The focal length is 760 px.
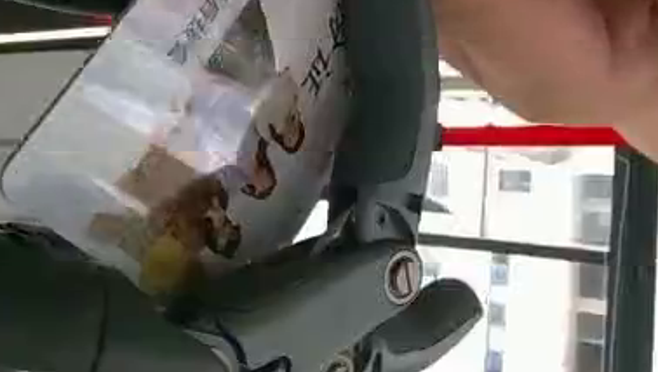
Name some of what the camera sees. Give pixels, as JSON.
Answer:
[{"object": "printed card", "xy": [202, 61]}]

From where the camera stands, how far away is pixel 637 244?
3220 millimetres

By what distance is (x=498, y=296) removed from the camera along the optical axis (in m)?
3.722

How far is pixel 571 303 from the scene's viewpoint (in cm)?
352.9

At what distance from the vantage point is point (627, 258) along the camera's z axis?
10.579 ft

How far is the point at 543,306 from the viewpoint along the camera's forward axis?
3597mm

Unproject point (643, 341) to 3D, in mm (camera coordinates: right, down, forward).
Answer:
(1331, 652, 3228)

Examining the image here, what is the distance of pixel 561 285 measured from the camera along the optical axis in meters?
3.563

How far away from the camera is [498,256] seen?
3.740 meters

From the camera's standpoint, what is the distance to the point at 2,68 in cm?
433.8
